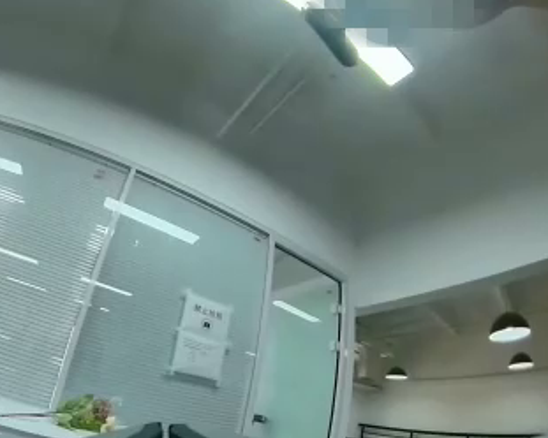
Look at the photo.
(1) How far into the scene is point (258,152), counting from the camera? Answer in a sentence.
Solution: Point (258,152) lies at roughly 2.65 m from the camera.
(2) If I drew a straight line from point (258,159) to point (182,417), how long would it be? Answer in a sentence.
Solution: The estimated distance from point (182,417) to point (258,159) is 2.22 m.
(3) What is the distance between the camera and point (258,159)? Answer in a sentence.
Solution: From the lens, point (258,159) is about 2.59 m away.
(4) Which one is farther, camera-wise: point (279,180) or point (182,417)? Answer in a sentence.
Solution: Out of point (279,180) and point (182,417), the one further from the camera is point (279,180).
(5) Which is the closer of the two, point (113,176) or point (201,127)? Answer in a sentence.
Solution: Measured from the camera, the closer of point (113,176) and point (201,127) is point (113,176).
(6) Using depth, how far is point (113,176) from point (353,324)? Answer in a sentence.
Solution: From point (113,176) to point (353,324) it is 2.47 m.
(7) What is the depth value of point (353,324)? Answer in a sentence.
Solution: Along the camera's viewing axis, point (353,324) is 2.59 m out.
